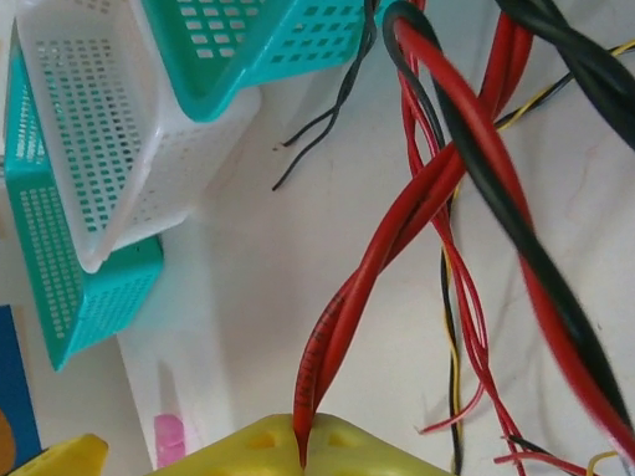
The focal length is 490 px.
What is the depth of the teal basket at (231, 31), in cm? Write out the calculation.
True size ≈ 11.5 cm
Edges: (157, 45), (357, 45)
Size in pixels = 357 − 157 = 200 px
Depth = focal length × true size ÷ size in pixels = 490 × 11.5 ÷ 200 = 28.2 cm
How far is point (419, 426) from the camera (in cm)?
30.3
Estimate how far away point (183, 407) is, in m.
0.596
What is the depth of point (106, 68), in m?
0.559
